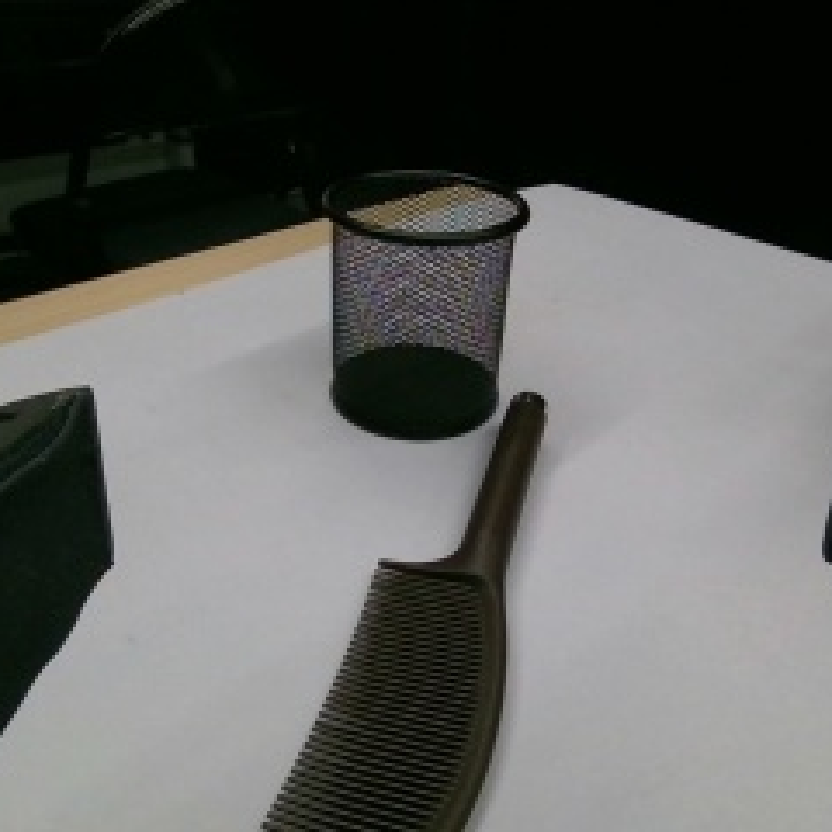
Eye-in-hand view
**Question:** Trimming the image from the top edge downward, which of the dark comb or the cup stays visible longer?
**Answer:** The dark comb

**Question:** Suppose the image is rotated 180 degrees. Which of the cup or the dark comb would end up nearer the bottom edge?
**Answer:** The cup

